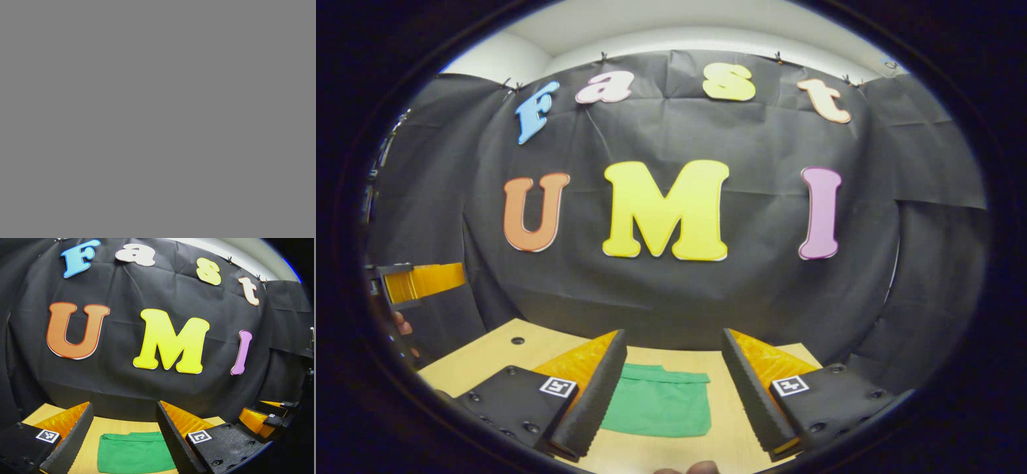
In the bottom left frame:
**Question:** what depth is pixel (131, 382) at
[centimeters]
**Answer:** Estimated at 54.9 centimeters.

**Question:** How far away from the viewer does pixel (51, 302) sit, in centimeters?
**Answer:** It's roughly 43.3 centimeters from the lens.

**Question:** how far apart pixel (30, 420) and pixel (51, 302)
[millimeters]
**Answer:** Around 667 millimeters.

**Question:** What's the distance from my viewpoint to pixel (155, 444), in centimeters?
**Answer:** 43.0 centimeters.

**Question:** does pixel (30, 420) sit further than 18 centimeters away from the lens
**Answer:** yes

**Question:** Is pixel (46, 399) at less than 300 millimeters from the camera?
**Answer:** no

